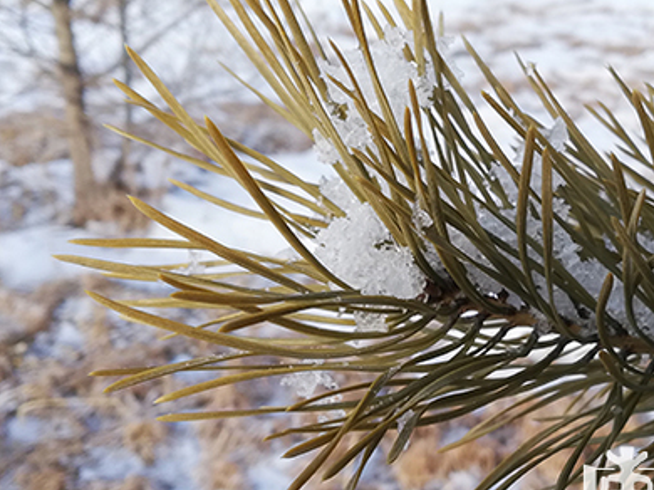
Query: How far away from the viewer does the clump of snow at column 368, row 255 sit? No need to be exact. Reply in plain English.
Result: The range from the camera to the clump of snow at column 368, row 255 is 16 centimeters.
